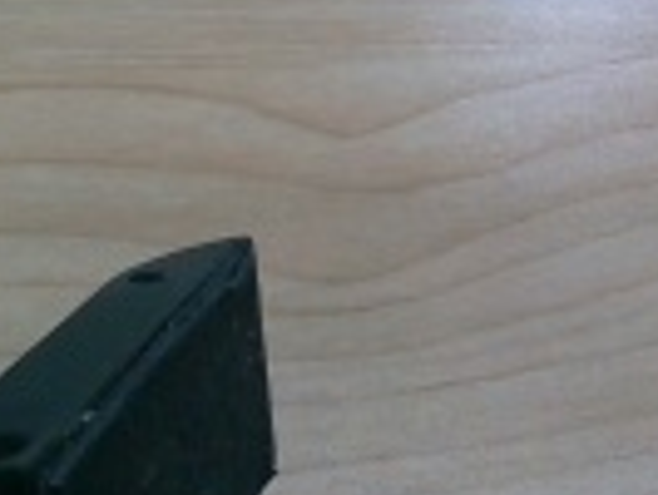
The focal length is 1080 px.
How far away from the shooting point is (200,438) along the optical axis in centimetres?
8.4

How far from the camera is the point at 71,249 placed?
14.1 centimetres

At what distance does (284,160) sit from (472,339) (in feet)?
0.122

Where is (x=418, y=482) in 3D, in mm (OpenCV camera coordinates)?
(10, 26, 119)

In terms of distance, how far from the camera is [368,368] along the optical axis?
128mm

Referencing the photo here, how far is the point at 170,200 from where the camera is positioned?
0.477 ft

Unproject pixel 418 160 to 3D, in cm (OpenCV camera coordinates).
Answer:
(1.3, -1.2, 14.8)

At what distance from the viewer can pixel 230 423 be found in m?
0.089

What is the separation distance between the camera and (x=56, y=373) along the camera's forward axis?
0.249ft

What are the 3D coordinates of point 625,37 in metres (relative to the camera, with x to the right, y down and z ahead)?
(0.046, -0.033, 0.162)

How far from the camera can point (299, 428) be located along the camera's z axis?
0.407ft

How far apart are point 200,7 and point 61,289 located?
52 mm

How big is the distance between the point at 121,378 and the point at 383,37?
9.9cm

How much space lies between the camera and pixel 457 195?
144mm

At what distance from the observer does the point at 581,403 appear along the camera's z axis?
0.124 m
